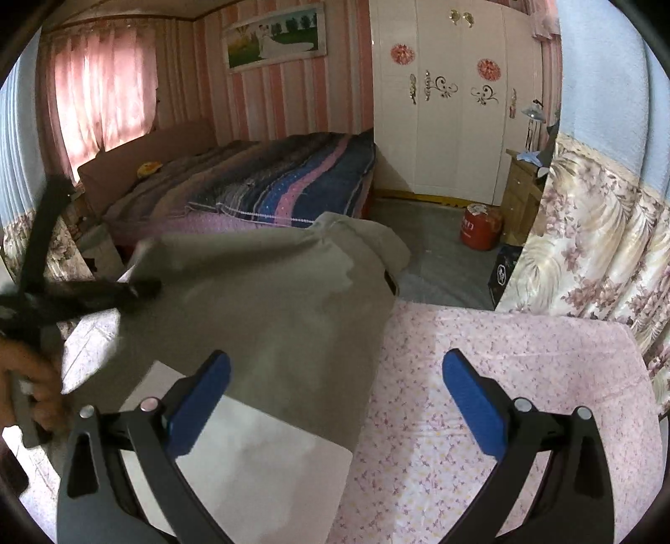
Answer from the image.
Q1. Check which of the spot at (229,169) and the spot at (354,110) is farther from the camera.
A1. spot at (354,110)

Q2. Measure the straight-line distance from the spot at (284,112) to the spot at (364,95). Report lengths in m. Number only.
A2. 0.97

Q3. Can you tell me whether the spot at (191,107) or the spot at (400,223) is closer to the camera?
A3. spot at (400,223)

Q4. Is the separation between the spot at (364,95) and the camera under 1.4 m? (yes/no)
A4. No.

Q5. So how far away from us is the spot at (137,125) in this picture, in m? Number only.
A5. 1.75

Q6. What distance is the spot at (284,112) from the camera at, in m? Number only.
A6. 2.59

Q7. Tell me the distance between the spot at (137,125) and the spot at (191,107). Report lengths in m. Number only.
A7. 0.94

